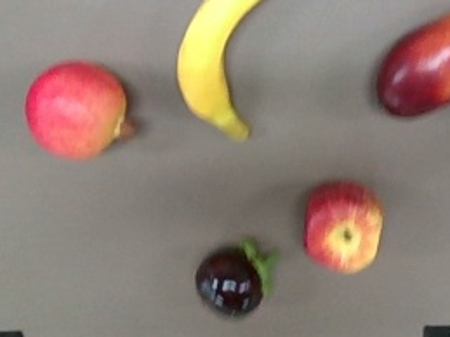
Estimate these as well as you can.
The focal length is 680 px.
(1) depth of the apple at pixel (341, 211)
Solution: 53.3cm
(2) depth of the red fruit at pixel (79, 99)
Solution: 51.4cm
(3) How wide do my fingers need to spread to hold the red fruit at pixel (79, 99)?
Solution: 7.6cm
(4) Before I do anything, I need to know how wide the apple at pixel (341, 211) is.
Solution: 6.1cm
